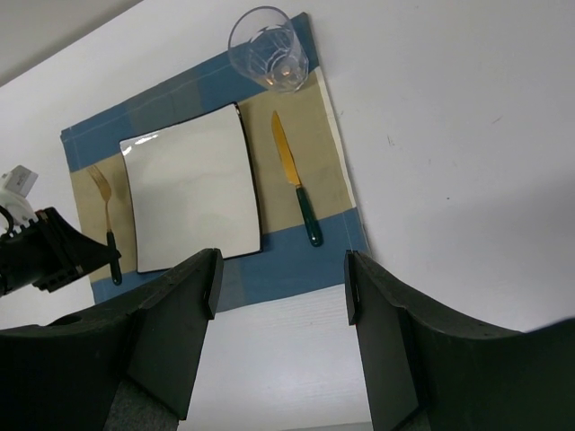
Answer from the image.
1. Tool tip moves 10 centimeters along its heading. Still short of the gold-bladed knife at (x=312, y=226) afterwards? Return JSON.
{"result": true}
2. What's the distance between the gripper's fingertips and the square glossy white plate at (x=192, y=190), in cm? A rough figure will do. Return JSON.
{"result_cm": 41}
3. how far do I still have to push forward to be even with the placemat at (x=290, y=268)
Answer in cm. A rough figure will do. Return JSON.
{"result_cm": 17}
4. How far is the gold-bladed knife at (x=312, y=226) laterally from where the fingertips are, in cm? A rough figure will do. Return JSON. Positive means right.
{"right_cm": 3}
